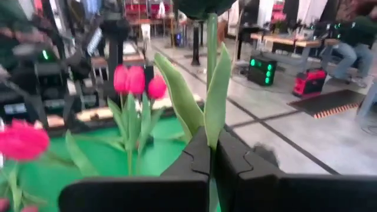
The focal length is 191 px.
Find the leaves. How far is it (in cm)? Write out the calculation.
Location: (191, 106)
Endpoints: (170, 98), (190, 90)
Apparent size = √((190 - 170)² + (98 - 90)²) = 22 px
True size ≈ 1.3 cm
Depth = focal length · true size / apparent size = 191 · 1.3 / 22 = 11.3 cm
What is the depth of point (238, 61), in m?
4.042
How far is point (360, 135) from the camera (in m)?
2.058
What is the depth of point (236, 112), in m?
2.565
